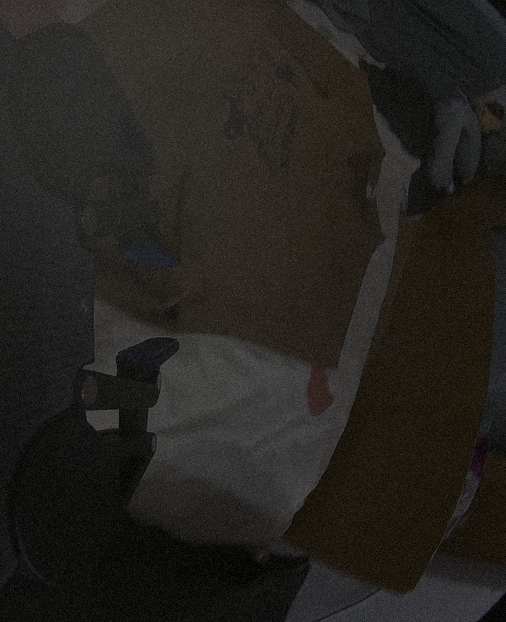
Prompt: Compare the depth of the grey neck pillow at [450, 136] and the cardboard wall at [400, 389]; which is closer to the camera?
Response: The cardboard wall is nearer.

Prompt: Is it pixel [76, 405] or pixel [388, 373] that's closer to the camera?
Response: Closer: pixel [76, 405]

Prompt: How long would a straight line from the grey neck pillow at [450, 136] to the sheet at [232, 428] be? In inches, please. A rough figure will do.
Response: Estimated: 29 in.

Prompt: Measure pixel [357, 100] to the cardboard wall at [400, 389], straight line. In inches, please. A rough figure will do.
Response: 20 in or so.

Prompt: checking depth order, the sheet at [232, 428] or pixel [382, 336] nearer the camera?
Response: The closer one is the sheet at [232, 428].

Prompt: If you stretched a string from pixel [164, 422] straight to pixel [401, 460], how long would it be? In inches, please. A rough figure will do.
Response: Around 12 in, point to point.

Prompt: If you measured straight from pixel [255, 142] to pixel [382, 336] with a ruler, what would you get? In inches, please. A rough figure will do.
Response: I'd say 16 in.

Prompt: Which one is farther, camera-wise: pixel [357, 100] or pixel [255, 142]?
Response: Pixel [357, 100] is the more distant one.

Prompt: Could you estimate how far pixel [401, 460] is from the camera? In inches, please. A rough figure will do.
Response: Somewhere near 11 in.

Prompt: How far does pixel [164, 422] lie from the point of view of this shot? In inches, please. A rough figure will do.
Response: About 8 in from the camera.

